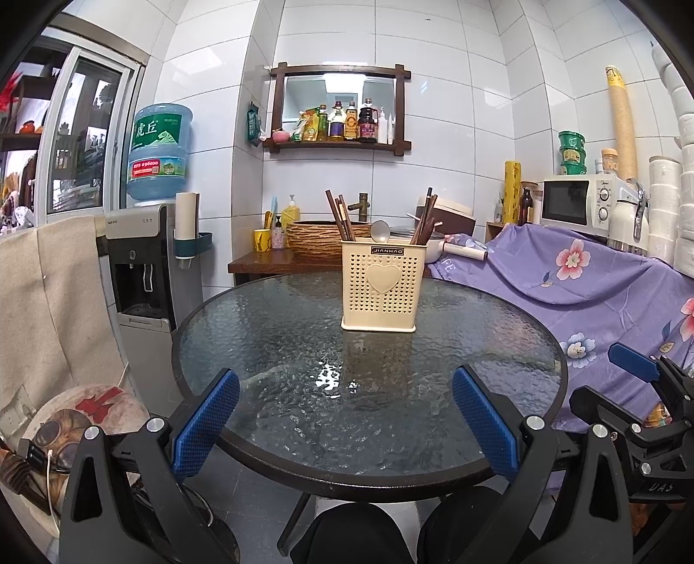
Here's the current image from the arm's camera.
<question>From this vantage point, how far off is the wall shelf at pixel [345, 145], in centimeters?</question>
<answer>Looks like 121.3 centimeters.</answer>
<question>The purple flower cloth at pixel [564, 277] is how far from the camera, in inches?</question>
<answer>It's 28.0 inches away.</answer>
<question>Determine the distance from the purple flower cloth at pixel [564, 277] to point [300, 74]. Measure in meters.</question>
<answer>Roughly 1.619 meters.</answer>
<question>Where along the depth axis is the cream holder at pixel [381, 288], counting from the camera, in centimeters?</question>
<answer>Around 44.3 centimeters.</answer>
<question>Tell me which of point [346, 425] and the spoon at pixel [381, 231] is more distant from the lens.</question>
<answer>The spoon at pixel [381, 231] is deeper.</answer>
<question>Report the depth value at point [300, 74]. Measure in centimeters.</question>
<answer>Somewhere near 111.9 centimeters.</answer>
